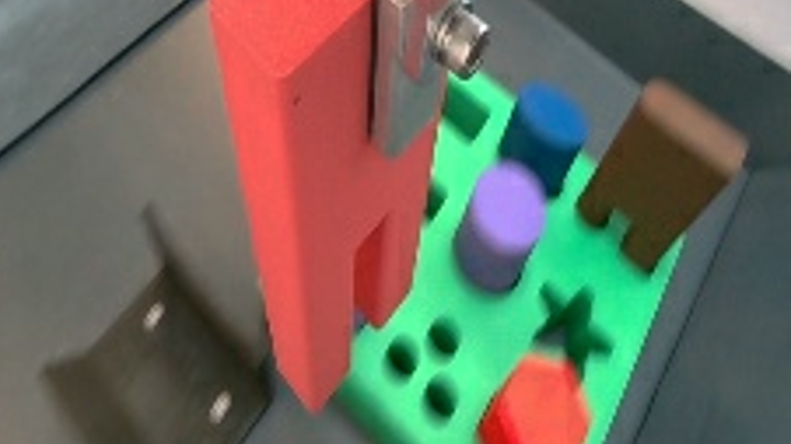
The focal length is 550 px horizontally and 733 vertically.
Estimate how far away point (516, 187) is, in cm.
36.7
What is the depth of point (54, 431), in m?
0.39
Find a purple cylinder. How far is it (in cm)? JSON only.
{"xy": [502, 222], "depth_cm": 35.6}
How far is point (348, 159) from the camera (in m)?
0.15
